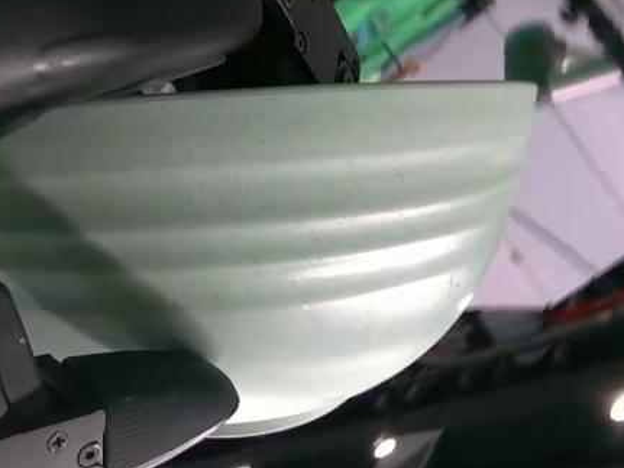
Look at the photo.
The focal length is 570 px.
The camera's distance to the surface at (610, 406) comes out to 2.68 m.
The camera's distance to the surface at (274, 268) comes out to 0.09 m.
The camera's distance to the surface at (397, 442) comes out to 3.34 m.
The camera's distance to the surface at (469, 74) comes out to 1.79 m.
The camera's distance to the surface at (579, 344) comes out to 3.08 m.
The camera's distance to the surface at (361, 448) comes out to 3.48 m.
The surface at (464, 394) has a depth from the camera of 3.32 m.
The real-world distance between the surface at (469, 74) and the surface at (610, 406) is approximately 1.76 m.
